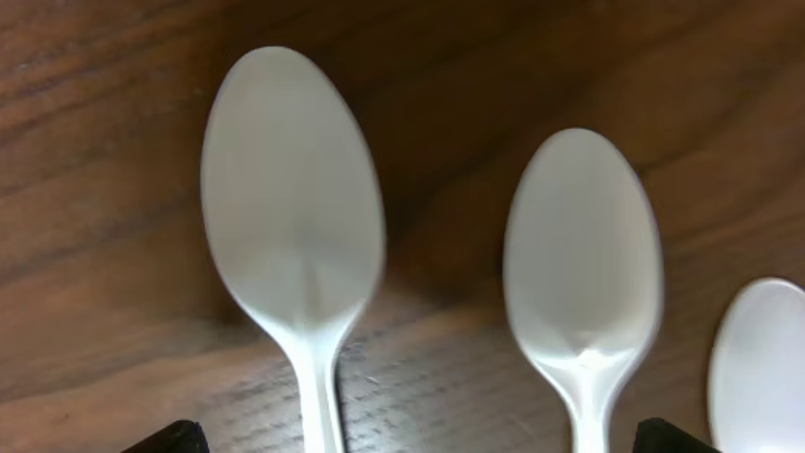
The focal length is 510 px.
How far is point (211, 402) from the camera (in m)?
0.127
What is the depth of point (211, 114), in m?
0.113
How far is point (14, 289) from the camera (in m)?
0.120
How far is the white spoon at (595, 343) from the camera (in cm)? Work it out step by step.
True size ≈ 3.3 cm
Edge pixels: (518, 343), (650, 343)
Apparent size = 650 − 518 = 132 px
Depth = focal length × true size ÷ apparent size = 510 × 3.3 ÷ 132 = 12.8 cm
